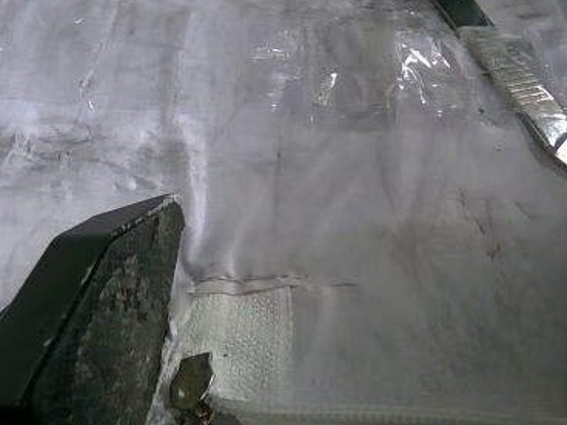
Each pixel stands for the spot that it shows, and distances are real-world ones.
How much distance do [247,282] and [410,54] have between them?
0.210 feet

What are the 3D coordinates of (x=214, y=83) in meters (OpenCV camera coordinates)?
(-0.014, -0.027, 0.127)

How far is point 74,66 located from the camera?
127mm

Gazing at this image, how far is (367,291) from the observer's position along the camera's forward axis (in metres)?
0.099

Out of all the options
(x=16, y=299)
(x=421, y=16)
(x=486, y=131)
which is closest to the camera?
(x=16, y=299)

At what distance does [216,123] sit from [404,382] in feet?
0.196

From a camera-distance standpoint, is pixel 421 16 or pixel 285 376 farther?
pixel 421 16

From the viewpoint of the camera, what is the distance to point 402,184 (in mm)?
111

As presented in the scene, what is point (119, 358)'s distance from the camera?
0.078 metres

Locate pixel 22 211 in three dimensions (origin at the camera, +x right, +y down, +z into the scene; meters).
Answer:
(-0.044, 0.000, 0.108)

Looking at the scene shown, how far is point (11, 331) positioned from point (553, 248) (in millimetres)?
81

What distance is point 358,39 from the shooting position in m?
0.135

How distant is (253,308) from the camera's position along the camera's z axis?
9.8cm

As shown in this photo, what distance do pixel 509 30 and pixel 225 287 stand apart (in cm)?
8.8

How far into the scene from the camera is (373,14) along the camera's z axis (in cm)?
14.1

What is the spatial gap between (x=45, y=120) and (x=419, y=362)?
81 mm

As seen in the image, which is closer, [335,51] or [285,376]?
[285,376]

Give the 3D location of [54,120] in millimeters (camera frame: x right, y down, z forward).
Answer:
(-43, -18, 118)

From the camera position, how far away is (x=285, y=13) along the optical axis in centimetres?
14.3

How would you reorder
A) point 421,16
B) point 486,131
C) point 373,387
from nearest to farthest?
point 373,387, point 486,131, point 421,16

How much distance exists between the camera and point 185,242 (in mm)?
104

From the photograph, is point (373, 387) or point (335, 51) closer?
point (373, 387)

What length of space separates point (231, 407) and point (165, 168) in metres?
0.045
